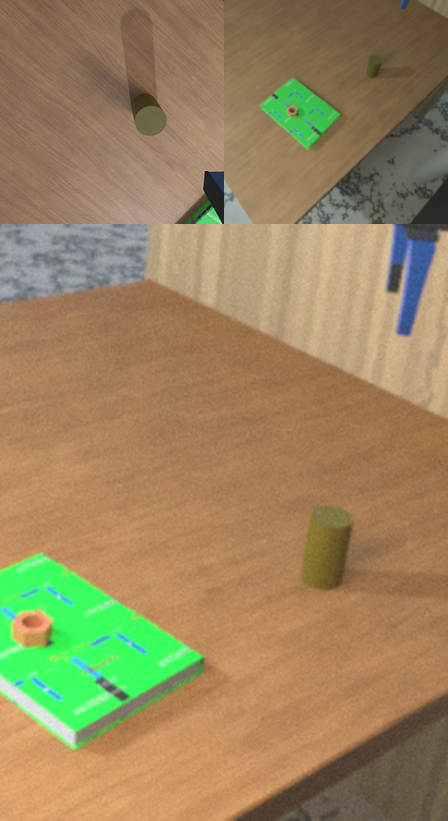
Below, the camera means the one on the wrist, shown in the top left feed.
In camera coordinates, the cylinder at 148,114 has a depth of 28.6 cm.
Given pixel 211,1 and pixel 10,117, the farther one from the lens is pixel 10,117.
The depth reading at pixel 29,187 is 38.8 cm.
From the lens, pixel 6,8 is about 31.2 cm away.
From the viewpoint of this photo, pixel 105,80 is 33.7 cm away.
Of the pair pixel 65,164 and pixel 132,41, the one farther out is pixel 65,164.
